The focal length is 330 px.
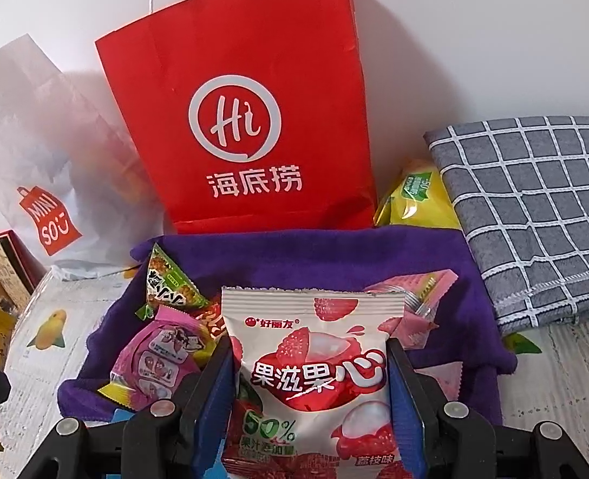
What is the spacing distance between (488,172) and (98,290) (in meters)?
0.48

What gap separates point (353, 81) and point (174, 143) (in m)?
0.17

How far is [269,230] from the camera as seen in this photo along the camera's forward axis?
0.35 metres

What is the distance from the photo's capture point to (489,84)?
1.026 feet

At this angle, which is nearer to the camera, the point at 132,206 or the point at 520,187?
the point at 520,187

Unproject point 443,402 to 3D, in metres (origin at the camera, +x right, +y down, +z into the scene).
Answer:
(0.040, 0.043, 0.075)

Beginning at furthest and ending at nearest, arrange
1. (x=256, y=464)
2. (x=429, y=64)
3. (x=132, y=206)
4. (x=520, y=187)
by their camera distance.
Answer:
(x=132, y=206)
(x=429, y=64)
(x=520, y=187)
(x=256, y=464)

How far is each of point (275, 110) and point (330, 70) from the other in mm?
57

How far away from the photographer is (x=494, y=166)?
29.8 centimetres

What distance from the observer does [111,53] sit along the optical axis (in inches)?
9.27

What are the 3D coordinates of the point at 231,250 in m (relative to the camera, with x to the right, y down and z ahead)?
(-0.066, 0.011, 0.351)

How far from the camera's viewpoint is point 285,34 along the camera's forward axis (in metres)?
0.22

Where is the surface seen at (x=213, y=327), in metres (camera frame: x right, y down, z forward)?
(-0.065, 0.069, 0.255)

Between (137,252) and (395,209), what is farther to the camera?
(137,252)

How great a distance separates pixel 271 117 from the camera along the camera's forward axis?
10.55 inches

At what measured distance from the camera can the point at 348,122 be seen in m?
0.27

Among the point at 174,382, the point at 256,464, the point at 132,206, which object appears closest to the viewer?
the point at 256,464

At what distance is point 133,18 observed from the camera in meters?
0.31

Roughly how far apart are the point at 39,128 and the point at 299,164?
27.5 centimetres

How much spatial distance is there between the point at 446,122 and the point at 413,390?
35.8 centimetres

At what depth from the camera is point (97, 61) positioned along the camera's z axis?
348 millimetres

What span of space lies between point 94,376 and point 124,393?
0.06m

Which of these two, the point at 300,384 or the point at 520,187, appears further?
the point at 520,187
